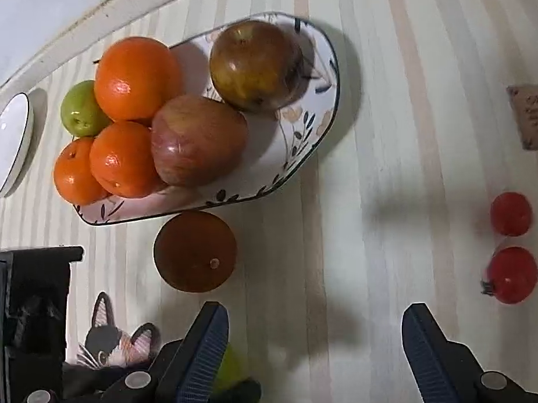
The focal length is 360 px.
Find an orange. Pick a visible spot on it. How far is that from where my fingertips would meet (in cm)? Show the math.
Where the fingertips would meet: pixel (316, 316), depth ≈ 12.9 cm
Orange: pixel (196, 251), depth ≈ 20.7 cm
Forward = object depth - fingertip depth = 20.7 - 12.9 = 7.8 cm
Right of the fingertips ≈ -7.1 cm
Down from the fingertips ≈ -1.6 cm
Total distance = √(forward² + right² + down²) = √(7.8² + (-7.1)² + (-1.6)²) = 10.7 cm
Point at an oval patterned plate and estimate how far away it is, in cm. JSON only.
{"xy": [316, 125], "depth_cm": 22.6}
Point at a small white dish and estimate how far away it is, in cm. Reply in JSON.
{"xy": [7, 148], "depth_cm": 40.1}
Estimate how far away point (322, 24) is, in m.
0.265
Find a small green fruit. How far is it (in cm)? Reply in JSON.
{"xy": [81, 109], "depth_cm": 25.5}
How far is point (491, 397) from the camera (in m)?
0.065
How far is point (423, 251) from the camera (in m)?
0.210
